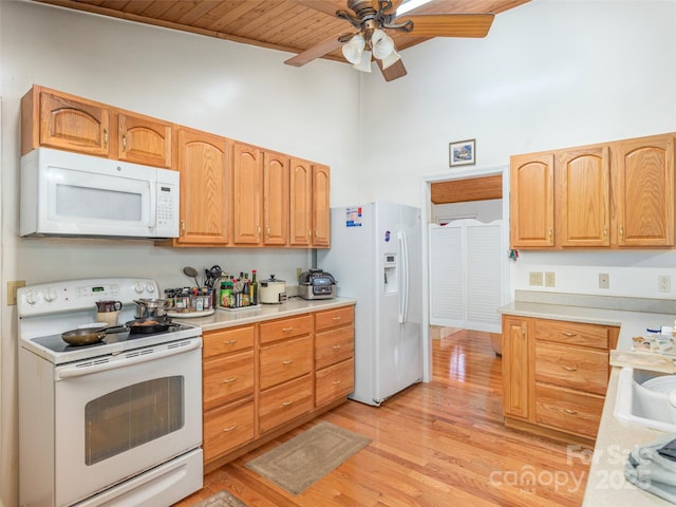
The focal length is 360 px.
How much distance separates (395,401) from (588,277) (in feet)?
6.34

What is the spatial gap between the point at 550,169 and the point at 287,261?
238cm

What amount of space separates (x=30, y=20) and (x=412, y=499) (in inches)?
135

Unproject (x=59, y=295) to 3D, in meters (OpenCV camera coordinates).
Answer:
(-1.57, 0.24, 2.05)

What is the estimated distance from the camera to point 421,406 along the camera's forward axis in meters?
3.23

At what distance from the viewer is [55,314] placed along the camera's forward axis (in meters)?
2.04

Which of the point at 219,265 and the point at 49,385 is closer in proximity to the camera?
the point at 49,385

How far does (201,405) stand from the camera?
7.02 feet

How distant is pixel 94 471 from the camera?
1701 mm

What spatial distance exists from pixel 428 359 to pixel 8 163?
3683mm

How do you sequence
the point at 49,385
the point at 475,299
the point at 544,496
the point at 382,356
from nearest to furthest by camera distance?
the point at 49,385, the point at 544,496, the point at 382,356, the point at 475,299

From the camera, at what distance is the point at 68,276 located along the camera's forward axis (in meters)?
2.15

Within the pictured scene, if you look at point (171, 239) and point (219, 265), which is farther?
point (219, 265)

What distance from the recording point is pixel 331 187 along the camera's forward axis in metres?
4.04

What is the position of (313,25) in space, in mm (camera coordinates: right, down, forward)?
(-208, -1905, 3039)

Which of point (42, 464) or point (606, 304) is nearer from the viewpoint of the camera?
point (42, 464)

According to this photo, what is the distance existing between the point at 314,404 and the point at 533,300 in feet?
6.74

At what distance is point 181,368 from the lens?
2.03m

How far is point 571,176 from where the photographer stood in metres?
2.72

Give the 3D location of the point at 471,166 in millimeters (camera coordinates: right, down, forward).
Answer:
(1292, -843, 3512)

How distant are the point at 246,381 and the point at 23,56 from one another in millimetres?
2292

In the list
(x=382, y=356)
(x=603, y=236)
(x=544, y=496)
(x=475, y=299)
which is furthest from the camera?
(x=475, y=299)

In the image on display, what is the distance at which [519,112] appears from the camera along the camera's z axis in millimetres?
3234
